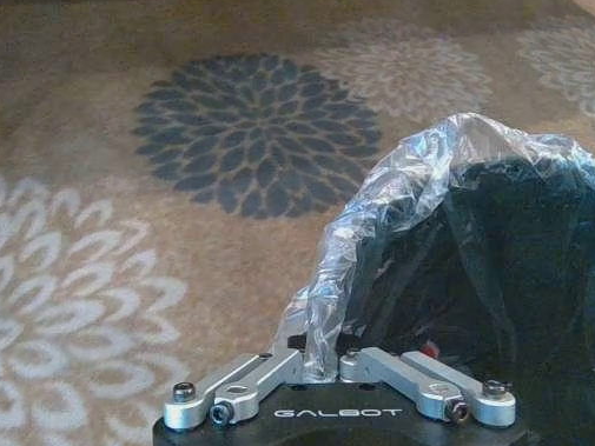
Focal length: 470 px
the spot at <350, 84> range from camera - 82 cm
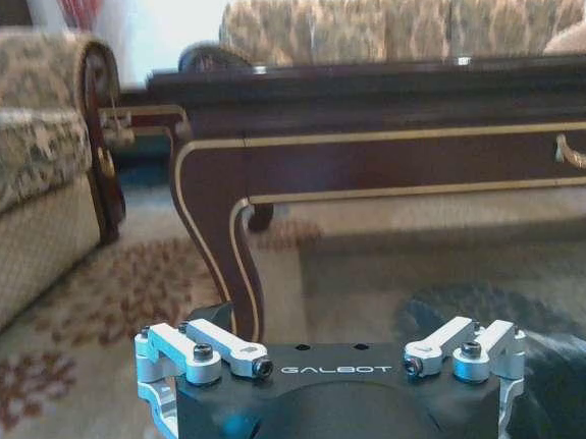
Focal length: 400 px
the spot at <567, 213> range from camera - 142 cm
